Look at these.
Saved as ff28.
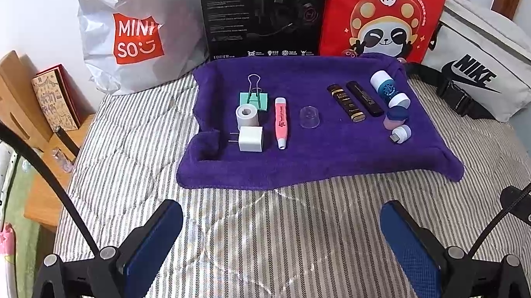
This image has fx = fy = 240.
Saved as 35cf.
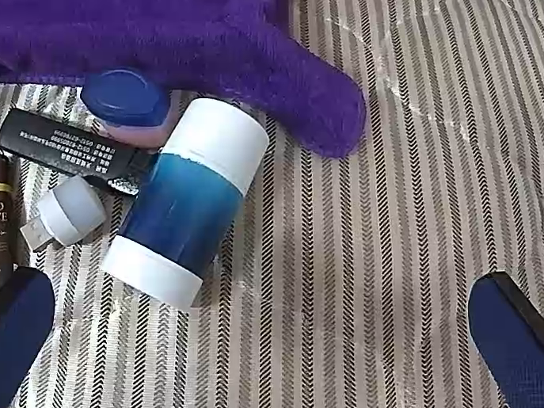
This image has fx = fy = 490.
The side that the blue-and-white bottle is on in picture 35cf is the left.
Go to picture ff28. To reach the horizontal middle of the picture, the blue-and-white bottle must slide left.
